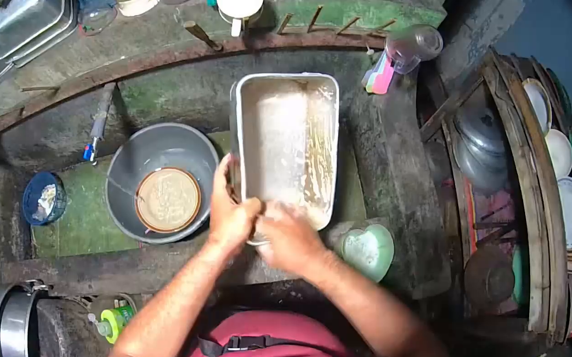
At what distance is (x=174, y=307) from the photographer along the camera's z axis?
33.0 centimetres

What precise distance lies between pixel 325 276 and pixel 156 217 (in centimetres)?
62.8

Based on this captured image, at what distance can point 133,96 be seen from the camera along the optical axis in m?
0.679

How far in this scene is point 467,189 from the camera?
1.096 m

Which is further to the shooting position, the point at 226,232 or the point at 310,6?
the point at 310,6

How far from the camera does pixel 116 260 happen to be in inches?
26.31

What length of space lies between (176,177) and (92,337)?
569 millimetres

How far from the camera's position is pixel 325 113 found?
465 mm

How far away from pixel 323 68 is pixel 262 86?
14.41 inches

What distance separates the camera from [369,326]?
0.361 metres

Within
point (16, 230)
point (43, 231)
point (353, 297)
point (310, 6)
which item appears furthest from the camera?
point (43, 231)

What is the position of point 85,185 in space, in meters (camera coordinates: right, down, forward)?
(-0.813, -0.004, 0.936)

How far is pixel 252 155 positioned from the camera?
1.614ft

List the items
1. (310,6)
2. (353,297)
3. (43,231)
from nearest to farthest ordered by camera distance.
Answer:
(353,297) < (310,6) < (43,231)

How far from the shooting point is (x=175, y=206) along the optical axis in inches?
33.23

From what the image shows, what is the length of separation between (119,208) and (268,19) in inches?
27.48

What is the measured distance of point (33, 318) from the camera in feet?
1.446

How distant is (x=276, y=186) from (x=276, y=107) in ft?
0.504

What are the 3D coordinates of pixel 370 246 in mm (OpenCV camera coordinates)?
(226, 172, 703)

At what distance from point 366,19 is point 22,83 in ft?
2.795

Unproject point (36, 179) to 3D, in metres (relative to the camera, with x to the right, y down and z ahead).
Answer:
(-1.126, -0.057, 0.905)

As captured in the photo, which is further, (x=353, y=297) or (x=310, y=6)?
(x=310, y=6)
